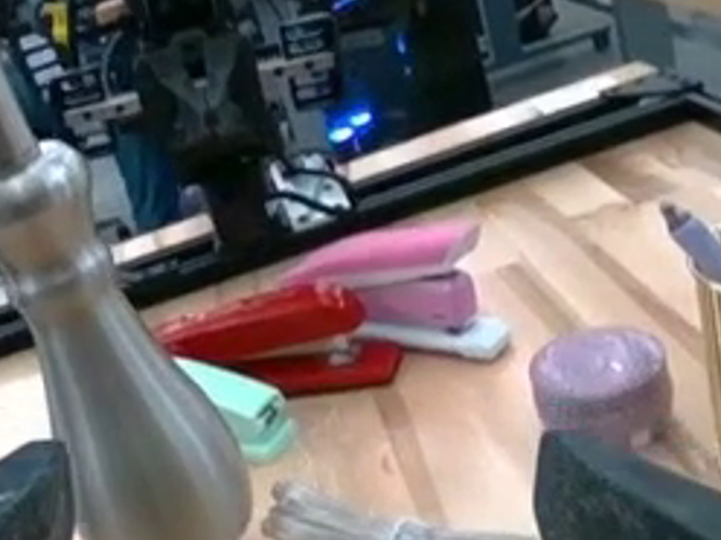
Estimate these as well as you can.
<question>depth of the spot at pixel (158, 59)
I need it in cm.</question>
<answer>~55.5 centimeters</answer>
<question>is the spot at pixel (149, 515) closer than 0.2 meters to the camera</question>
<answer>no</answer>
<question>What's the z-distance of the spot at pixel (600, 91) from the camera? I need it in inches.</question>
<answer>~34.0 inches</answer>
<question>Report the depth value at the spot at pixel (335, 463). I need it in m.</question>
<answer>~0.502 meters</answer>
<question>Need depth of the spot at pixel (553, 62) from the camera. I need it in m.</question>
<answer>~3.142 meters</answer>
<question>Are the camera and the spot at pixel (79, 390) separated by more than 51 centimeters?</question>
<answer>no</answer>
